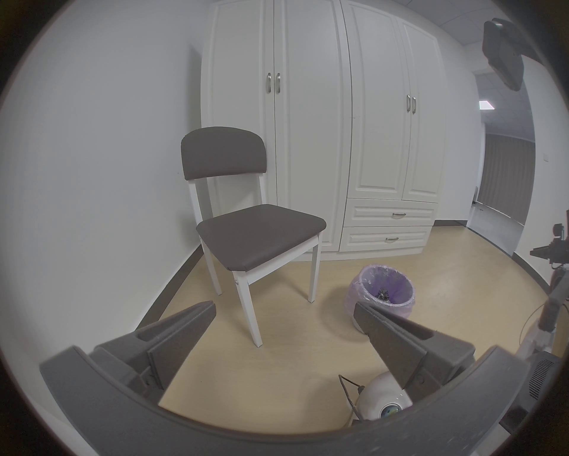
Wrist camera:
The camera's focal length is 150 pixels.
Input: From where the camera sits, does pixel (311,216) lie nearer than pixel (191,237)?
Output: Yes
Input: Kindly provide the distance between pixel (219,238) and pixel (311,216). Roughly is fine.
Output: 34 centimetres or so.
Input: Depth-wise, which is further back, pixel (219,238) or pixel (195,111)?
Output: That would be pixel (195,111).
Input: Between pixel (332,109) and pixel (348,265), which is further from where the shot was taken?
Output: Pixel (348,265) sits farther back.
